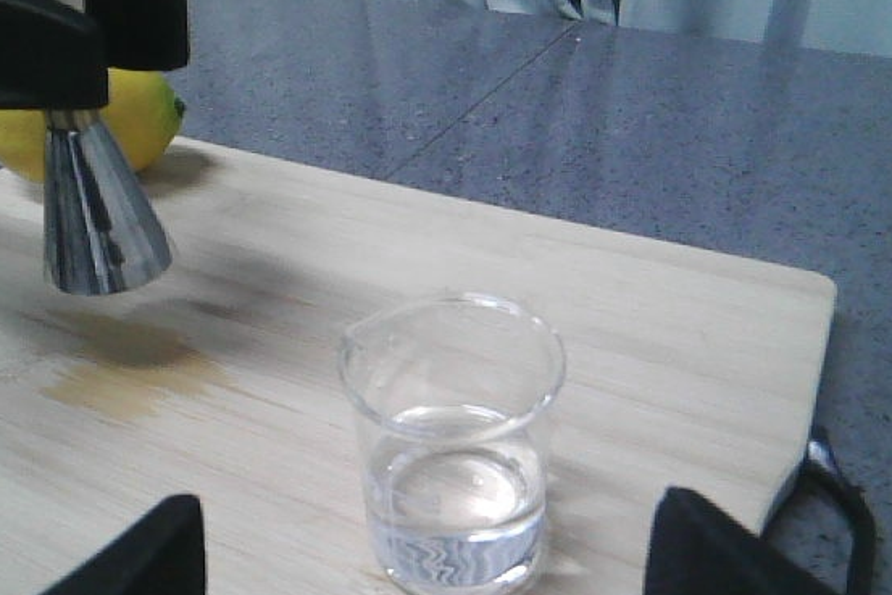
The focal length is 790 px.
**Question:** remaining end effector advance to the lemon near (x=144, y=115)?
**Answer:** Roughly 0.260 m.

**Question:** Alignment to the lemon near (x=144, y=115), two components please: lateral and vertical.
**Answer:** Move 0.125 m left and 0.037 m up.

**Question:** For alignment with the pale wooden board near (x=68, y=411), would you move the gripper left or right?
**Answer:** My answer: left.

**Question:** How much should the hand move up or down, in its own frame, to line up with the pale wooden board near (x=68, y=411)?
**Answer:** You'd move 0.037 m down.

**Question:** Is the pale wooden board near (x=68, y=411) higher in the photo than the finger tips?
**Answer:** Yes.

